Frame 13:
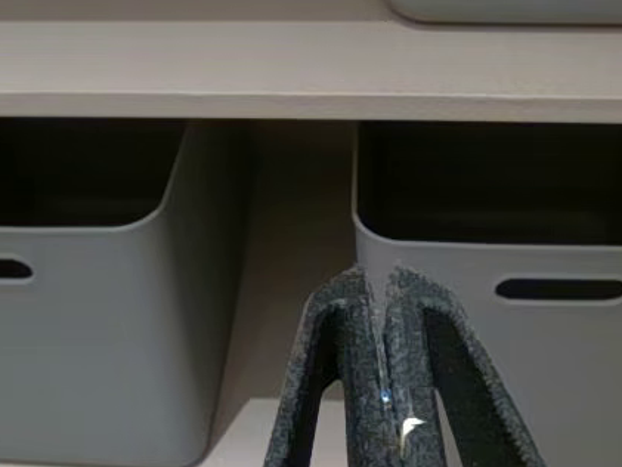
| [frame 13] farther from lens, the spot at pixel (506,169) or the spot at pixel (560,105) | the spot at pixel (506,169) |
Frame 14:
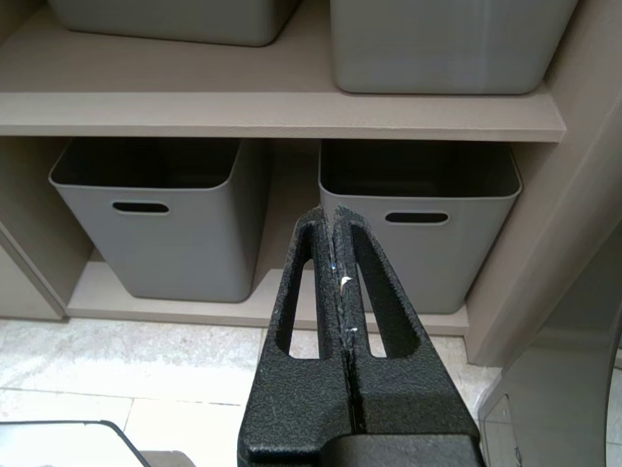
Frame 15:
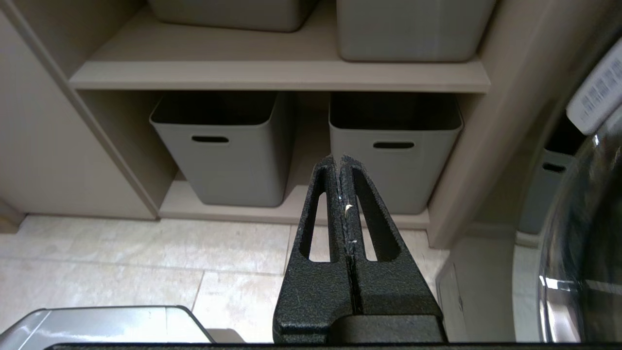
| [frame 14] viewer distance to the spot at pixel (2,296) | 742 millimeters |
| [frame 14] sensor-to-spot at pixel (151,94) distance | 525 millimeters |
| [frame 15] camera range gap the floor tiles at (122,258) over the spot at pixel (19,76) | 266 millimeters |
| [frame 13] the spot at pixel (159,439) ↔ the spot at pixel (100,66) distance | 336 millimeters |
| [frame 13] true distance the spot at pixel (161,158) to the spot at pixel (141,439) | 260 millimeters |
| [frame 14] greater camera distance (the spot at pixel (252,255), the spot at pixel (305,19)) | the spot at pixel (252,255) |
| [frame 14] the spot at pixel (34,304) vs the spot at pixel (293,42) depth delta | 167 millimeters |
